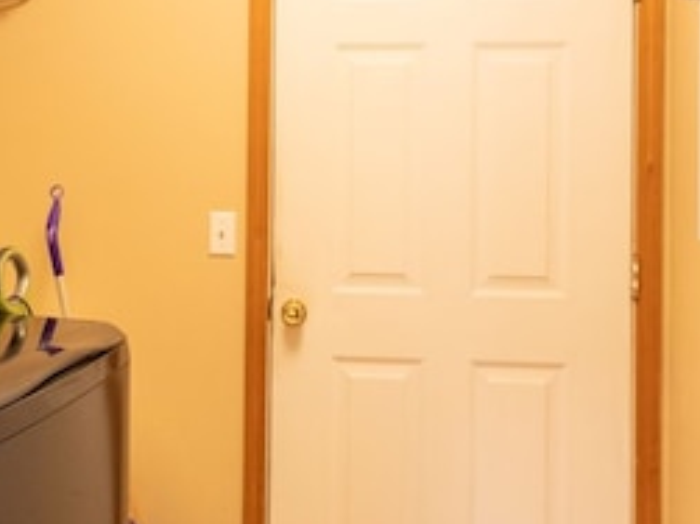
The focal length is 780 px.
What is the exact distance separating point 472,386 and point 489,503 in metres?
0.30

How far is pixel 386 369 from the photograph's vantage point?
2071mm

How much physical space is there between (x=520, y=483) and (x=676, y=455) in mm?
372

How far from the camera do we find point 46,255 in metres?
2.03

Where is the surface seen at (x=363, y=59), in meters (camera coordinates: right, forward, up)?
(0.03, 2.01, 0.53)

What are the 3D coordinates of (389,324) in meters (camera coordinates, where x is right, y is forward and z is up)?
(0.09, 2.06, -0.15)

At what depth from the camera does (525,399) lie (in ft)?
6.80

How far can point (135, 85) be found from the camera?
2011 millimetres

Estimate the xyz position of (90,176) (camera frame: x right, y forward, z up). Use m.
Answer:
(-0.71, 2.03, 0.23)

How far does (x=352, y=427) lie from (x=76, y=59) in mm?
1231

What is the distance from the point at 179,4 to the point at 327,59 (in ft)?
1.41

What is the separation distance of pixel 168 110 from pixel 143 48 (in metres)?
0.18

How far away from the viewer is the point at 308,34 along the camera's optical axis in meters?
2.00

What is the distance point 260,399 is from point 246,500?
10.4 inches

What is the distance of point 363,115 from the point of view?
202 centimetres

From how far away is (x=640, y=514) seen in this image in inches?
81.6

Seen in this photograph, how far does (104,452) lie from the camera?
126cm

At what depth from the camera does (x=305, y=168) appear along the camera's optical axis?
203 centimetres
